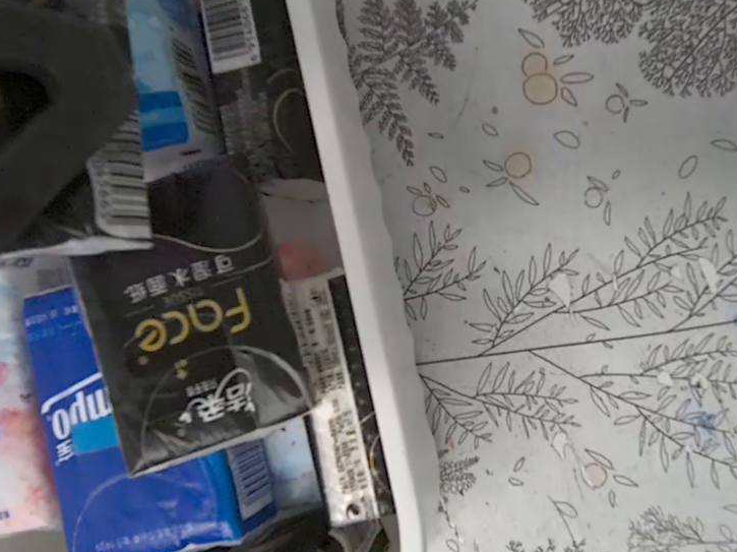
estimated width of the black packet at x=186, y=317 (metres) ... 0.045
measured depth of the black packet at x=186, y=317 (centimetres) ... 16.2
